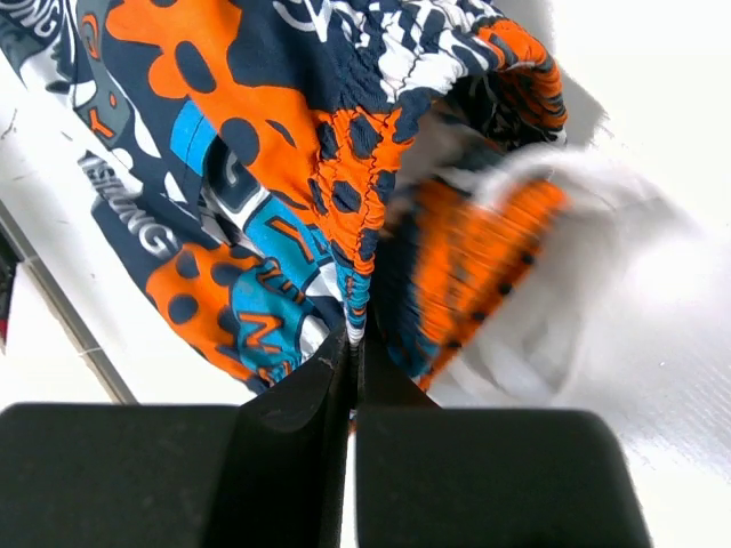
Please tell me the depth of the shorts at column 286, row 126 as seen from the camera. 12.5 centimeters
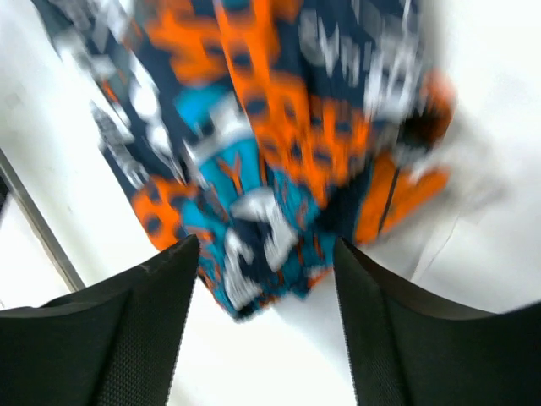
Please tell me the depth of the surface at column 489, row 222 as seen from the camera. 17.0 centimeters
